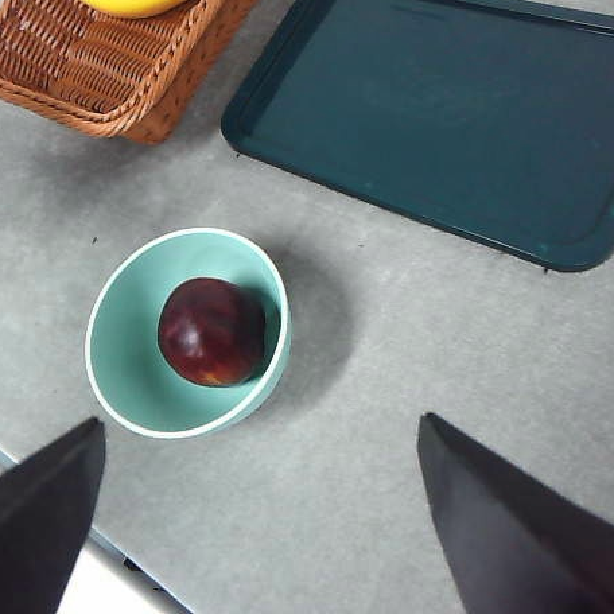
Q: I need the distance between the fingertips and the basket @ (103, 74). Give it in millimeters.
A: 440
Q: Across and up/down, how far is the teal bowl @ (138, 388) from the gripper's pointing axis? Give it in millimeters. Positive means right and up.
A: (-69, -101)
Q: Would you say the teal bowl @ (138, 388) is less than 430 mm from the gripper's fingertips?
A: yes
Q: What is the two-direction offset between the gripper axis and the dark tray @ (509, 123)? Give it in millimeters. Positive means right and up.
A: (148, 33)
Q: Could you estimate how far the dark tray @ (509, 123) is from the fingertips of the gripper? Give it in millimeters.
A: 312
